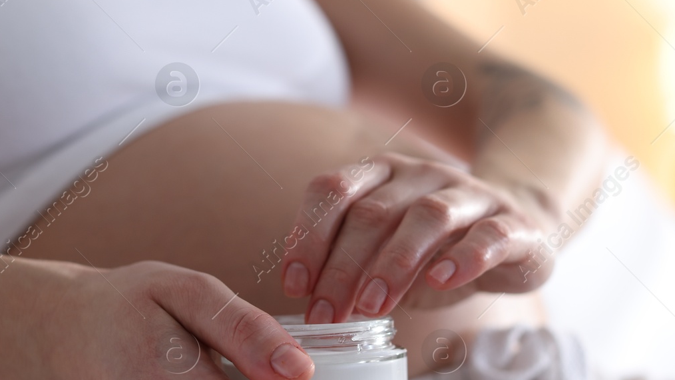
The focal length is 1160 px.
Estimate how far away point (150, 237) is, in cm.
58.3
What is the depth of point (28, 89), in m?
0.63
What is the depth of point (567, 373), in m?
0.56
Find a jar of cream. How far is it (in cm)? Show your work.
Location: (341, 379)
Endpoints: (225, 375), (405, 373)
Span in the image = sqrt((405 - 225)^2 + (375 - 373)^2) = 180 px
Actual span ≈ 6.7 cm
Depth = focal length * actual span / span in the image = 1160 * 6.7 / 180 = 43.2 cm
